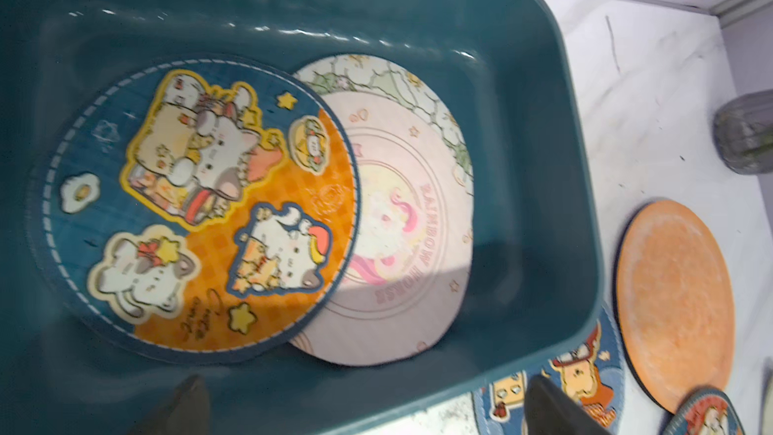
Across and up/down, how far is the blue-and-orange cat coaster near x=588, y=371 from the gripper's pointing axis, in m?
Shift 0.199 m to the right and 0.179 m down.
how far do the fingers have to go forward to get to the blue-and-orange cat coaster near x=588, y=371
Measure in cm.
14.7 cm or so.
